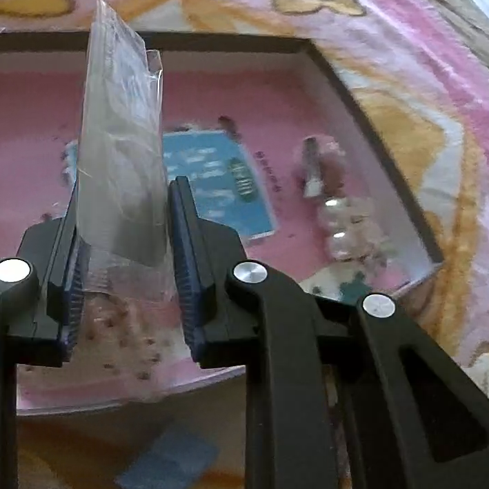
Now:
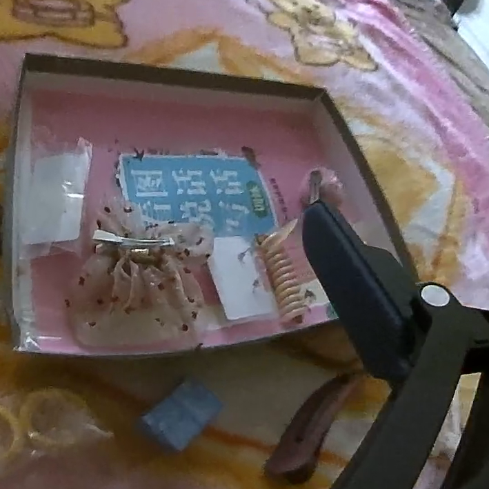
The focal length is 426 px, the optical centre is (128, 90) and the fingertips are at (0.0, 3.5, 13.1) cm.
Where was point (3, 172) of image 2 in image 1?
out of view
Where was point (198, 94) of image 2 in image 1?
[161, 59]
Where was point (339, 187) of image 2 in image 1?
[340, 154]
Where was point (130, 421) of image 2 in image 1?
[104, 481]
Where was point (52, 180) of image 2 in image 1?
out of view
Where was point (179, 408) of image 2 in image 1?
[161, 463]
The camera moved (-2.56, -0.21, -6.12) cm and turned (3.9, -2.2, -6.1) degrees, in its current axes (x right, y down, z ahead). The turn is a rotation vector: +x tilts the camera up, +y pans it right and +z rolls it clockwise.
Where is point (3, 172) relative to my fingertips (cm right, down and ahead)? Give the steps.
Same point in image 1: out of view, so can't triangulate
Estimated depth ≈ 29.1 cm
Right of the camera ≈ -8.9 cm
Down from the camera ≈ 5.9 cm
Offset = (right, down, depth) - fingertips = (-8.9, 5.9, 29.1) - (0.0, 3.5, 13.1) = (-8.9, 2.4, 16.0) cm
Between the fingers? no
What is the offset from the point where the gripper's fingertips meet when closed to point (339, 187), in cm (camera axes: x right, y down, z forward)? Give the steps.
Same point in image 1: (340, 154)
Lens distortion: too large to triangulate
Estimated depth ≈ 31.5 cm
Right of the camera ≈ 17.5 cm
Down from the camera ≈ 8.0 cm
Offset = (right, down, depth) - fingertips = (17.5, 8.0, 31.5) - (0.0, 3.5, 13.1) = (17.5, 4.5, 18.4) cm
Between the fingers? no
